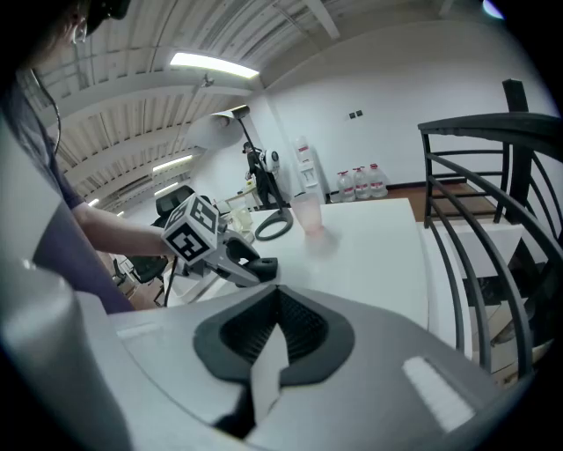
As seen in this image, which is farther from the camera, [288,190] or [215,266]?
[288,190]

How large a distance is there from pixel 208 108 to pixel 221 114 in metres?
3.62

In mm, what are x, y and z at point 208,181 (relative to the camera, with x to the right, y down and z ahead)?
(-2637, -1463, 4335)

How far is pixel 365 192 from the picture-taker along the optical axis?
2.00m

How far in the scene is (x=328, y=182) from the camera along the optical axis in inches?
95.28

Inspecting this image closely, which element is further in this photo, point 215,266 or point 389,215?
point 389,215

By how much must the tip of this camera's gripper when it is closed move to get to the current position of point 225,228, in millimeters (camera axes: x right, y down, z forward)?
(-101, -41, 136)

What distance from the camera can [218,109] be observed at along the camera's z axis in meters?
2.59

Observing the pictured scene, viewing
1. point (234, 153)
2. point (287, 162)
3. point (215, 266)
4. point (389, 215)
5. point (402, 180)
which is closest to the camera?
point (215, 266)

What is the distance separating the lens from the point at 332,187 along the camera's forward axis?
2421mm

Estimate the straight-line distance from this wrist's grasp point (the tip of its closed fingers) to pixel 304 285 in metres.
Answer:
0.14

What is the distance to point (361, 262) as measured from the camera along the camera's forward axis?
217 millimetres

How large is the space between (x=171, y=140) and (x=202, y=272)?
13.587 feet

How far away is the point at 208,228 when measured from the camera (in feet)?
0.62

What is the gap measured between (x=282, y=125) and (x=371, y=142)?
1.67m

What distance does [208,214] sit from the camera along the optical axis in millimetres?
209

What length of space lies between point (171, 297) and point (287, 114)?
3.00 m

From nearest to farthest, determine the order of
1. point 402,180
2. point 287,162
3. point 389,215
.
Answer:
point 389,215
point 402,180
point 287,162

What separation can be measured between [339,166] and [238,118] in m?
2.24

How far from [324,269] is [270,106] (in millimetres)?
3109

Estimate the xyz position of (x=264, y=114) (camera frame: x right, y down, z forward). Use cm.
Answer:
(-36.4, -220.2, 228.0)

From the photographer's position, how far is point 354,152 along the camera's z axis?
1.94 m

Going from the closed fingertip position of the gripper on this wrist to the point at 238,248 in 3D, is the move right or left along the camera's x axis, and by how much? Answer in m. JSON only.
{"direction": "left", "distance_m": 0.093}

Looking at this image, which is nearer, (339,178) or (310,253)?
(310,253)

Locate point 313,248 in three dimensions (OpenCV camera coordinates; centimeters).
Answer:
(7.5, 6.3, 30.9)

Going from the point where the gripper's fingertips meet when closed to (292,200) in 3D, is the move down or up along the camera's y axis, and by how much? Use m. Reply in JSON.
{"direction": "up", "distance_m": 0.116}

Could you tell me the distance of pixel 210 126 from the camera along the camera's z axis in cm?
29.3
